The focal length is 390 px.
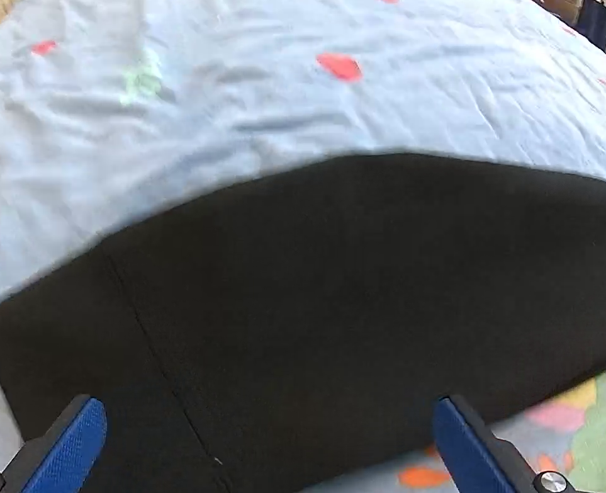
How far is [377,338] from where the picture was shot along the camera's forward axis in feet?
0.744

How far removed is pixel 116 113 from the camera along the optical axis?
0.317 metres

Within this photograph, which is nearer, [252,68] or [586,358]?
[586,358]

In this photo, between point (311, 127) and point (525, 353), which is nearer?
point (525, 353)

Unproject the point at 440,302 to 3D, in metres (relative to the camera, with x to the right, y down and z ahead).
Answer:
(0.090, 0.035, 0.241)

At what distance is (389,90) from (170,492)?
379 millimetres

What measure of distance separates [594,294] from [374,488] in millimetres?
242

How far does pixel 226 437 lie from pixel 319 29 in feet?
1.413

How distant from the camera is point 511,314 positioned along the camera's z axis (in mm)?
244

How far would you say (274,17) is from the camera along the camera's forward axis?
1.384ft

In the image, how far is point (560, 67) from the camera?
0.487 metres

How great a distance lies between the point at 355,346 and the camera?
0.734 ft

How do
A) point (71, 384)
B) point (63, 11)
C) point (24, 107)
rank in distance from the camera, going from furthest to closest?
point (63, 11) > point (24, 107) > point (71, 384)

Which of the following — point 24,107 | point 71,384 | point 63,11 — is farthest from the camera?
point 63,11

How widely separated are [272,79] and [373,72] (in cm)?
10.8

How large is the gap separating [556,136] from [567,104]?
0.367ft

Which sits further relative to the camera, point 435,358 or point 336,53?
point 336,53

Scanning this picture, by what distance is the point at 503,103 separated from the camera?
0.381m

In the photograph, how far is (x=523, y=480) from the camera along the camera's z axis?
6.4cm

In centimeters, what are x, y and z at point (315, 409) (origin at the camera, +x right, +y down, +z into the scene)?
(0.8, 9.1, 20.5)

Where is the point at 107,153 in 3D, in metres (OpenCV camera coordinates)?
(-0.165, -0.084, 0.296)

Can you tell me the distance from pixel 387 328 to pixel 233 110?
223 millimetres

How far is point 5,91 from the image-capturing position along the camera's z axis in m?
0.343
